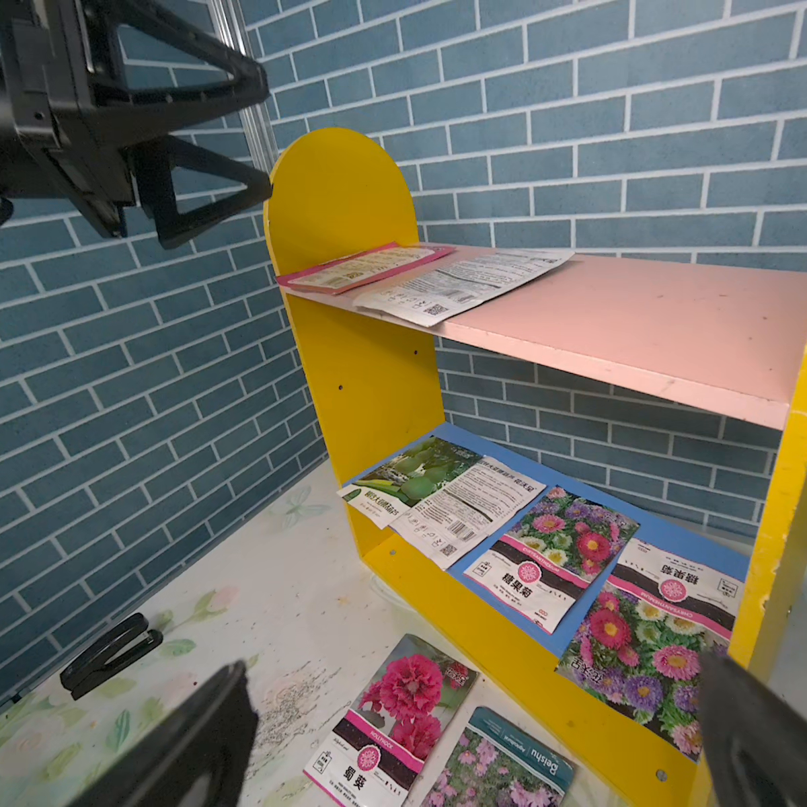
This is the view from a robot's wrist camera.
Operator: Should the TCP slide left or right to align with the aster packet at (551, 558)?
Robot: Right.
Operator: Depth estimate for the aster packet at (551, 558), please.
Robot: 19.2 inches.
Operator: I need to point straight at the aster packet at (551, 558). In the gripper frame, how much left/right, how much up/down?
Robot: Right: 3.6 inches and down: 10.0 inches.
